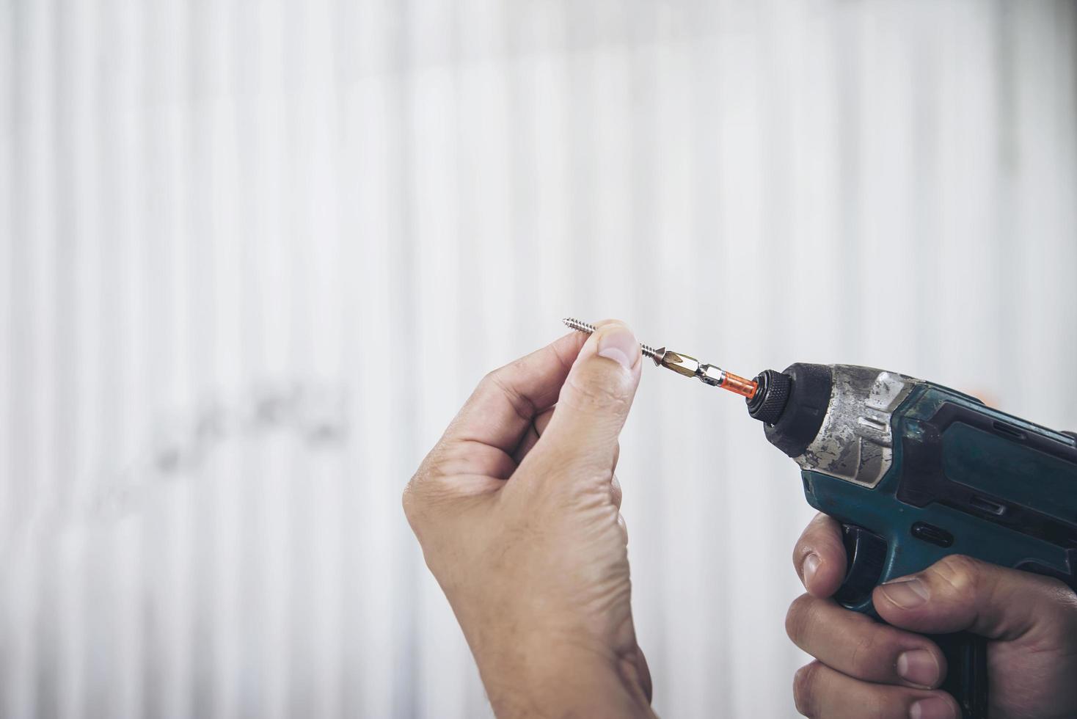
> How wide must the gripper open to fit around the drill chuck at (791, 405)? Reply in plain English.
In reality, the drill chuck at (791, 405) is 1.5 in wide.
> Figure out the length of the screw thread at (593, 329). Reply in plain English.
From one end to the other, the screw thread at (593, 329) is roughly 1.9 in.
